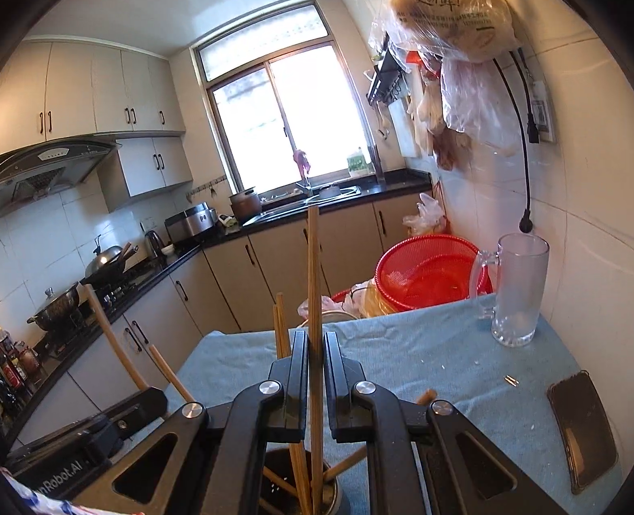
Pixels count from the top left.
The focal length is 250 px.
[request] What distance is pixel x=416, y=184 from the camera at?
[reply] Around 120.5 centimetres.
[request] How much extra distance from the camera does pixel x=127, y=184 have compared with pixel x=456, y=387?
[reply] Around 91.9 centimetres.
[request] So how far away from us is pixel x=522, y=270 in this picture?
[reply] Around 23.6 centimetres.
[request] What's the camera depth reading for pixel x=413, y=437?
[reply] Around 5.9 centimetres.
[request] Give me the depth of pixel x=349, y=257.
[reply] Around 139.0 centimetres.
